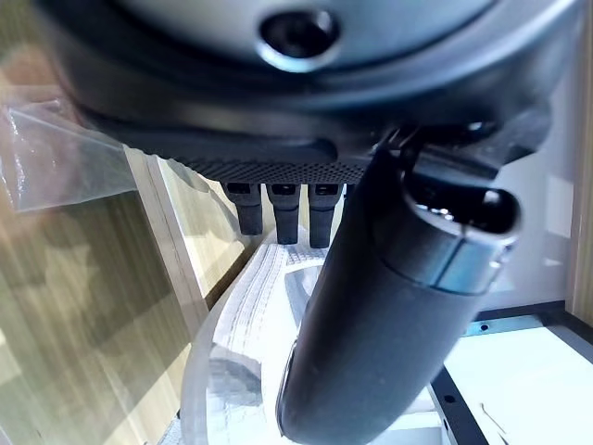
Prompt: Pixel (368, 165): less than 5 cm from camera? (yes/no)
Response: no

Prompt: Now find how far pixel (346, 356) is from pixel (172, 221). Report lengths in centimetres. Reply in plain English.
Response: The Euclidean distance from pixel (172, 221) to pixel (346, 356) measures 10.9 cm.

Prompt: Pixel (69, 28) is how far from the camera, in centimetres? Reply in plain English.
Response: The distance from the camera to pixel (69, 28) is 4.1 cm.

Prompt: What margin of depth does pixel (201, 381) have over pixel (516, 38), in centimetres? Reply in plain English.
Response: Behind pixel (516, 38), at a greater camera distance, sits pixel (201, 381), by 7.9 cm.

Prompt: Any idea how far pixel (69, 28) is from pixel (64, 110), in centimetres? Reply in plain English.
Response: The Euclidean distance from pixel (69, 28) to pixel (64, 110) measures 27.0 cm.

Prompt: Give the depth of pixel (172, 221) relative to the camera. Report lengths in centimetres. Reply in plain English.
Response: The camera is separated from pixel (172, 221) by 13.7 cm.

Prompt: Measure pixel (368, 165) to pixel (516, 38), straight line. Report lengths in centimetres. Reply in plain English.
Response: Pixel (368, 165) and pixel (516, 38) are 3.4 cm apart.

